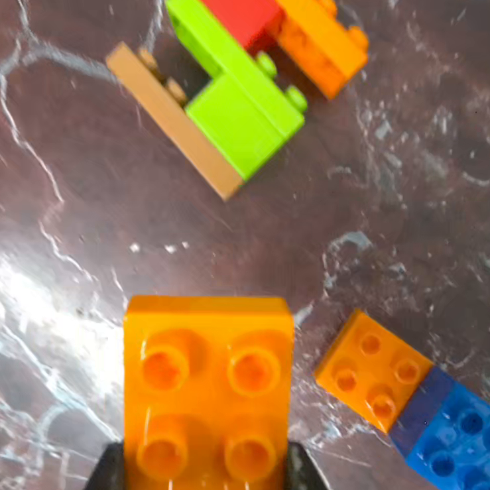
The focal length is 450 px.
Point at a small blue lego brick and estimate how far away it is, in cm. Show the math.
Location: (465, 447)
Edge pixels: (432, 482), (488, 404)
Span in pixels = √((488 − 432)² + (482 − 404)²) = 96 px
Physical span ≈ 3.1 cm
Depth = focal length × physical span ÷ span in pixels = 450 × 3.1 ÷ 96 = 14.5 cm
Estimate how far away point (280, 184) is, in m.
0.187
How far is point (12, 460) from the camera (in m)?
0.197
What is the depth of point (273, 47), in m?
0.187
